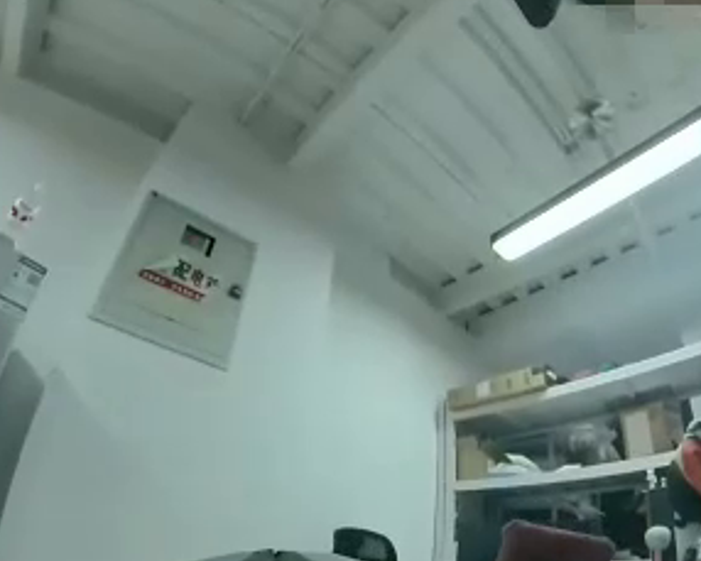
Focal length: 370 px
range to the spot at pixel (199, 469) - 3.0 ft
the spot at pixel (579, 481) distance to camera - 5.0 ft
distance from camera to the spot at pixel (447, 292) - 9.1 ft
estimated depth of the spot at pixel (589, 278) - 8.3 ft
